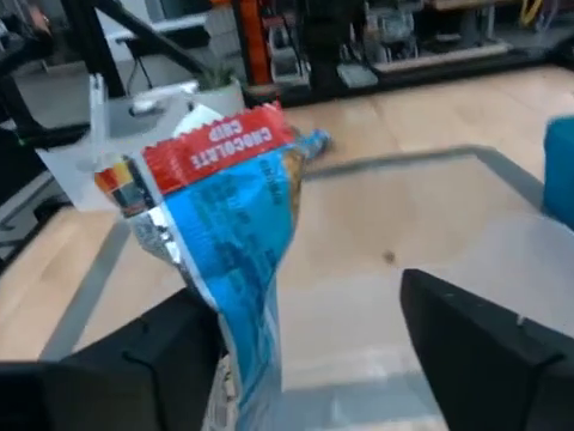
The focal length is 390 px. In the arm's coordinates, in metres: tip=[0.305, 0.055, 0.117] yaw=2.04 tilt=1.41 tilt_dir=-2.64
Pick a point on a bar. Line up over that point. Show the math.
Bar: pixel (234, 228)
Going straight down, the gripper lands at: (316, 282)
Offset right in the picture ≈ -0.014 m
Offset up in the picture ≈ -0.016 m (as if seen from straight overhead; perspective puts the point's pixel above the landing spot)
Picture right, in the arm's axes = (cos(yaw), sin(yaw)) = (cos(2.04), sin(2.04)) = (-0.452, 0.892)
Picture up, in the arm's axes = (-sin(yaw), cos(yaw)) = (-0.892, -0.452)
Move = offset right · picture right + offset up · picture up = -0.014 · (-0.452, 0.892) + (-0.016) · (-0.892, -0.452) = (0.021, -0.005) m
Goal = tip + move = (0.305, 0.055) + (0.021, -0.005) = (0.326, 0.050) m
Distance to move = √(0.021² + (-0.005)²) = 0.022 m
Lined up before moving (within 0.02 m)? 0.022 ≥ 0.02, so no
